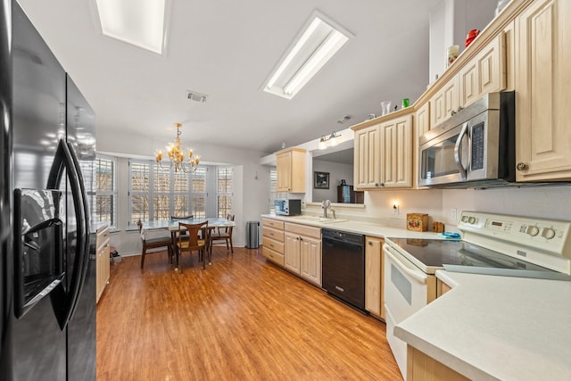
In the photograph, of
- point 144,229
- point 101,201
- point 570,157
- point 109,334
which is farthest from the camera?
point 101,201

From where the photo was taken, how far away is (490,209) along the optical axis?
5.36ft

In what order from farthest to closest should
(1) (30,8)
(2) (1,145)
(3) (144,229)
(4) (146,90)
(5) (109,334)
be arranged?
(3) (144,229), (4) (146,90), (5) (109,334), (1) (30,8), (2) (1,145)

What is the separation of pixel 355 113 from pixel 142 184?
460 cm

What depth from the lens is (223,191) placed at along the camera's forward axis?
5648mm

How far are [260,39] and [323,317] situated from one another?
280 cm

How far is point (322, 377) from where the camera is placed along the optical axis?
4.90 feet

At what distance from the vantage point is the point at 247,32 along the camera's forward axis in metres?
1.96

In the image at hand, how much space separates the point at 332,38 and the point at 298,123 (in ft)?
6.29

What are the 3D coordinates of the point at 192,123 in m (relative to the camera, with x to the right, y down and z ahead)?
(-1.66, -1.19, 3.85)

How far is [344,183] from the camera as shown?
18.0 ft

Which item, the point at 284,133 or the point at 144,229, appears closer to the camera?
the point at 144,229

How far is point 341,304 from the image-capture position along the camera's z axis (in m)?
2.48

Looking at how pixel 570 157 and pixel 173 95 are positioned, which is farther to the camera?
pixel 173 95

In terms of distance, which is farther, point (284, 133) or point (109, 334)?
point (284, 133)

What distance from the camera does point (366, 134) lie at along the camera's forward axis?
2730 mm

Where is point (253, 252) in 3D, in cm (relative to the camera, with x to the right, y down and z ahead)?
(-71, 139, 489)

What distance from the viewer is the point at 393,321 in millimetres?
1654

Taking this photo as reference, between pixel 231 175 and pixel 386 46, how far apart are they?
172 inches

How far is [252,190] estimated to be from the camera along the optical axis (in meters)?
5.56

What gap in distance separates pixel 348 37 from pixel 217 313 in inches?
121

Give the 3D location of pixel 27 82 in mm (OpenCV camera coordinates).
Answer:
(-726, -304, 609)

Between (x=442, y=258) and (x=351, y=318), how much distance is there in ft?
4.24
